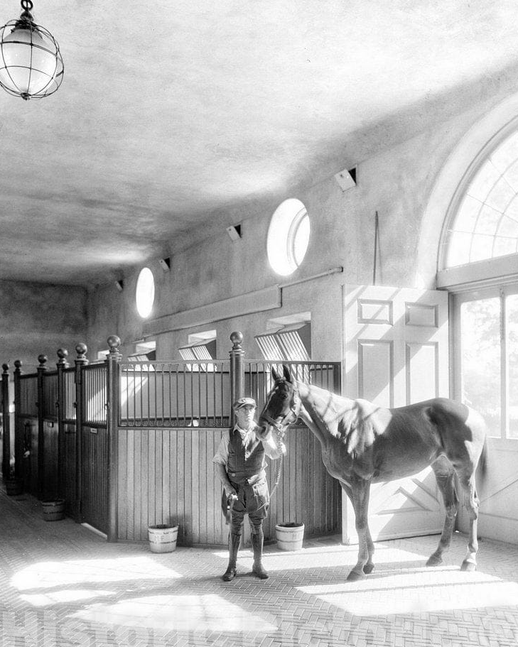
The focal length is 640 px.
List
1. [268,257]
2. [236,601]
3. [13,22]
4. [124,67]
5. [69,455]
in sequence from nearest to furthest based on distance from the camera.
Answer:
1. [13,22]
2. [236,601]
3. [124,67]
4. [69,455]
5. [268,257]

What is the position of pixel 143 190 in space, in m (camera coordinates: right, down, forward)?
(-1.68, -1.94, 9.41)

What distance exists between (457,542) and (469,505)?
994 millimetres

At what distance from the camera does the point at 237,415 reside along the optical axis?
5.12 meters

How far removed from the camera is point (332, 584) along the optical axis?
16.1ft

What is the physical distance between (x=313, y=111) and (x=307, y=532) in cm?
428

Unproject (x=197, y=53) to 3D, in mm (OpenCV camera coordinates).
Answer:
(-518, -2291, 5458)

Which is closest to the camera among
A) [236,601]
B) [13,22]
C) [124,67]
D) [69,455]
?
[13,22]

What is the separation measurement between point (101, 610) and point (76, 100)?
4.66 m

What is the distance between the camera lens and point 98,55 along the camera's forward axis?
5472 mm

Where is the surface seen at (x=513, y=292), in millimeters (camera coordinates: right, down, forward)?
(2452, -302, 6190)

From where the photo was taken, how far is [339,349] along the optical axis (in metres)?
7.67

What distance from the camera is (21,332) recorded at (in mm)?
16701

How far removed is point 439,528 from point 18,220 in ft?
27.5

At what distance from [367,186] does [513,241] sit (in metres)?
1.96

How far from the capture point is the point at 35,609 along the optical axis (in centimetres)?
437

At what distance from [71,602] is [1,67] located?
3.50 metres

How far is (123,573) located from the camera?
17.2ft

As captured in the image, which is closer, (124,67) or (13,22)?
(13,22)

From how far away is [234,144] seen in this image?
7.59 meters

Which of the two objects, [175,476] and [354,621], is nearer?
[354,621]

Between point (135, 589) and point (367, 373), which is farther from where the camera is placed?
point (367, 373)

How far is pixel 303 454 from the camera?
21.3ft
